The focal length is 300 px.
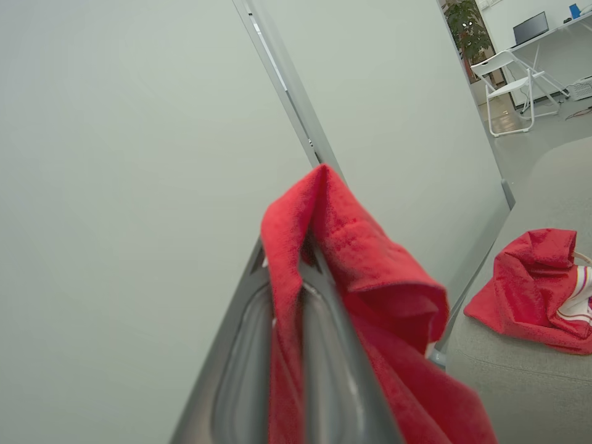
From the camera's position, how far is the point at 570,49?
295.7cm

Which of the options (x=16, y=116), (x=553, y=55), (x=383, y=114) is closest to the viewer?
(x=16, y=116)

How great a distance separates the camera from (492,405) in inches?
19.20

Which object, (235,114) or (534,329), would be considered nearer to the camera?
(534,329)

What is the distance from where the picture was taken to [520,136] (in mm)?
2876

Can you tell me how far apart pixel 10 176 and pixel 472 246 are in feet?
4.252

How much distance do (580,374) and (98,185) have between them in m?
0.735

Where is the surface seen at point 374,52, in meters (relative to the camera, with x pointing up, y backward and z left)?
(0.524, -0.911, -0.242)

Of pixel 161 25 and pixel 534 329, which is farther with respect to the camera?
pixel 161 25

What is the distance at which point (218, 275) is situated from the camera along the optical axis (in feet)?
1.803

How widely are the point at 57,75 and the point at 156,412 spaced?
1.784ft

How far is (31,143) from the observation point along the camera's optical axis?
0.384 meters

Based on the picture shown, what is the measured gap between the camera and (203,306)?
52.6cm

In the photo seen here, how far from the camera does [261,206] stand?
24.53 inches

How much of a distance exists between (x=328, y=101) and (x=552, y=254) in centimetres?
56.5

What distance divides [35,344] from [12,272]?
0.332ft

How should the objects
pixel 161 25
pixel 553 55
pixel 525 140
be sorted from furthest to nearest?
pixel 553 55
pixel 525 140
pixel 161 25

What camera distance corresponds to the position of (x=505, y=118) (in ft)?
11.066

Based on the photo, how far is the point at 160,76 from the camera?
0.510 metres

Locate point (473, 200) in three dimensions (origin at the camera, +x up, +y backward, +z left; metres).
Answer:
(0.086, -1.189, -0.691)

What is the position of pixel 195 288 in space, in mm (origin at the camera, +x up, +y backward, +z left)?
(-117, -519, 176)

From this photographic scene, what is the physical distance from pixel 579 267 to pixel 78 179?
772mm

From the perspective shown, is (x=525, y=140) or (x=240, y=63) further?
(x=525, y=140)
